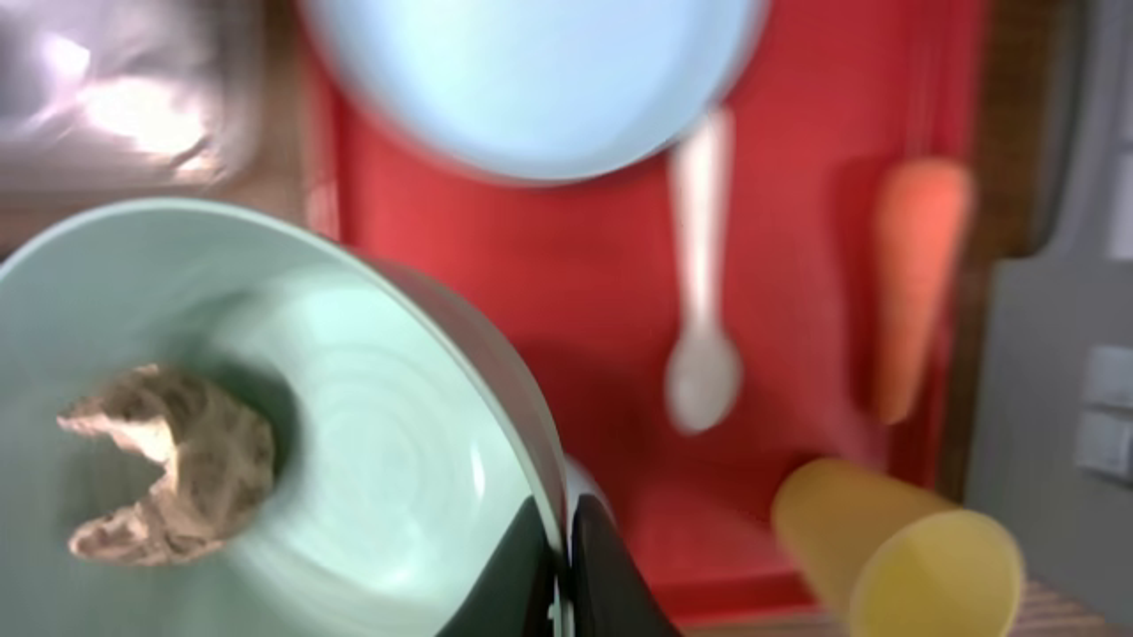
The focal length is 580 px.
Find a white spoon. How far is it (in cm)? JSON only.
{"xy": [705, 368], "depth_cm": 28.3}
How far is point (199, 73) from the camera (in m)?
0.233
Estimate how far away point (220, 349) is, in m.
0.135
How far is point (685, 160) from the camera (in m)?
0.268
